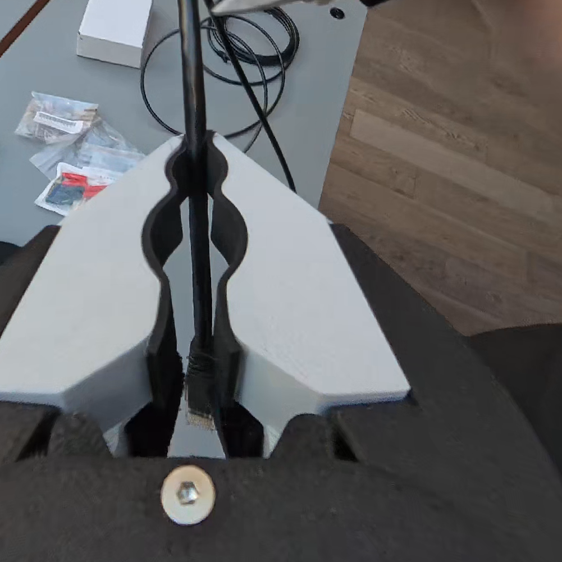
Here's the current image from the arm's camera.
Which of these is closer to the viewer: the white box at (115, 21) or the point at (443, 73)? Going with the white box at (115, 21).
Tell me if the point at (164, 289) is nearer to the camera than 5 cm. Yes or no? No.
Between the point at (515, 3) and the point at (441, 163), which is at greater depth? Probably the point at (441, 163).
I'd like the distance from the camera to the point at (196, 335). It's roughly 14.7 cm from the lens.
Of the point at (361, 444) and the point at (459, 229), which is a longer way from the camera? The point at (459, 229) is the more distant one.
